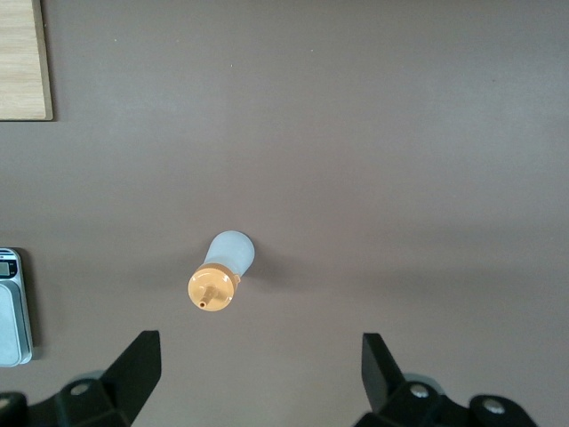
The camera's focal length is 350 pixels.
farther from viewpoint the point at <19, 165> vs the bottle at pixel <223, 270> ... The point at <19, 165>
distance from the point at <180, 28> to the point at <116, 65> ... 11cm
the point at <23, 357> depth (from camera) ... 57cm
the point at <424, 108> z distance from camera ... 50cm
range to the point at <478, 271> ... 54cm
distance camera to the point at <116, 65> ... 51cm
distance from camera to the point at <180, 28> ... 49cm
